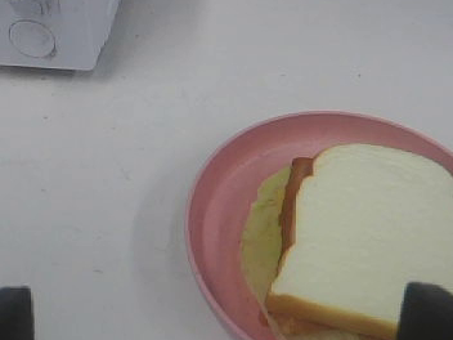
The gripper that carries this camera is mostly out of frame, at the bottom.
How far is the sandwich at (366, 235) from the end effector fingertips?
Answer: About 27.9 cm from the sandwich at (366, 235).
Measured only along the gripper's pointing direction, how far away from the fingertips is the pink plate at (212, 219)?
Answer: About 29.6 cm along the axis.
